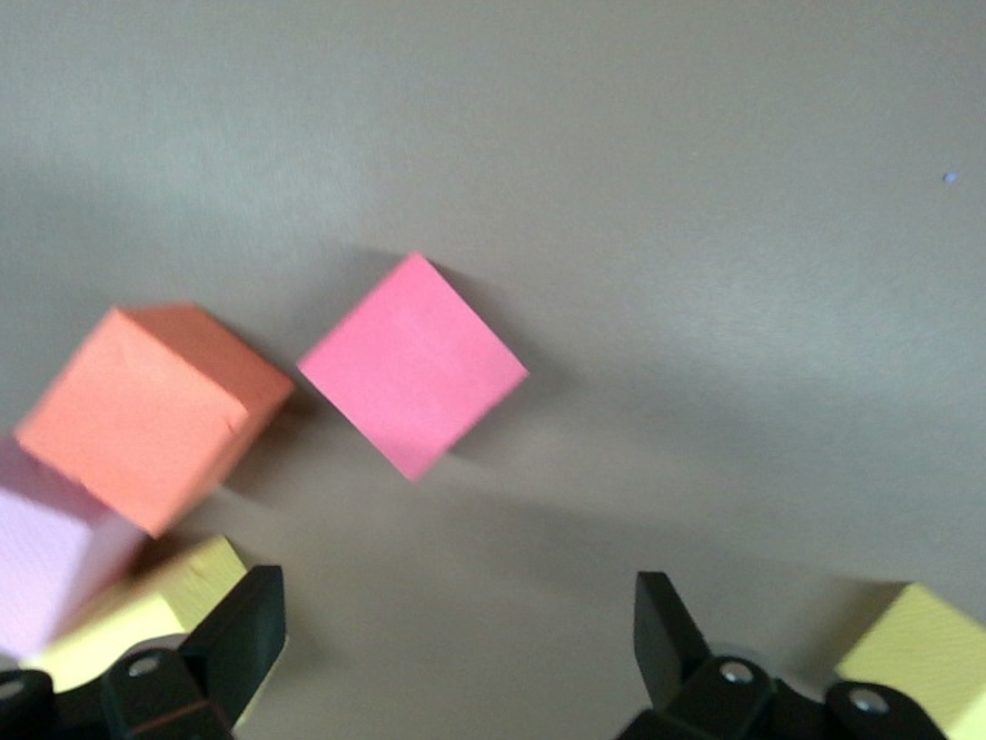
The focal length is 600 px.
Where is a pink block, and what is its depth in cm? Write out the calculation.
Location: (412, 366)
Edges: (356, 307), (469, 428)
Size in pixels = sqrt((469 - 356)^2 + (428 - 307)^2) = 166 px
Actual size: about 5.9 cm
Depth = focal length * actual size / size in pixels = 600 * 5.9 / 166 = 21.3 cm
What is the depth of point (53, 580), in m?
0.219
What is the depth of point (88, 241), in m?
0.260
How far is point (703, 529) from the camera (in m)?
0.296
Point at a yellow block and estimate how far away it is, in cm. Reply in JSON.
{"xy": [922, 648], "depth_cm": 28.3}
